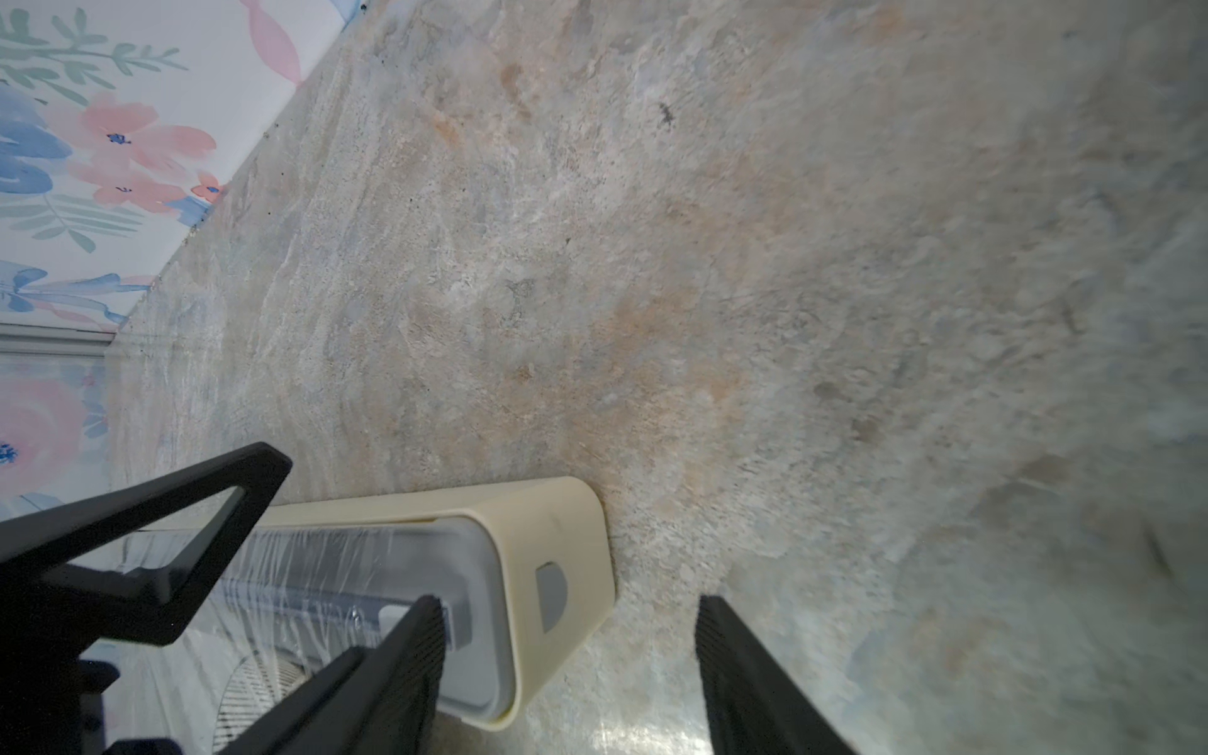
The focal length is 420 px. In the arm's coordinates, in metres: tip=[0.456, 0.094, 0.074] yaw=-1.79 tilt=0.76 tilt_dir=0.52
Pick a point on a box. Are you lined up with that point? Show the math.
Box: pixel (550, 535)
Where the gripper would land if lowered straight down: (674, 548)
Gap right in the image ≈ -0.024 m
Gap up in the image ≈ 0.009 m
Image right, in the arm's axes = (cos(yaw), sin(yaw)) = (cos(-1.79), sin(-1.79)) = (-0.217, -0.976)
Image up, in the arm's axes = (-sin(yaw), cos(yaw)) = (0.976, -0.217)
Move = gap right × image right + gap up × image up = -0.024 × (-0.217, -0.976) + 0.009 × (0.976, -0.217) = (0.014, 0.021) m
Goal = tip + move = (0.456, 0.094) + (0.014, 0.021) = (0.470, 0.115) m
Length of the move = √(0.014² + 0.021²) = 0.025 m
Lined up (within 0.02 m)? 0.025 ≥ 0.02, so no
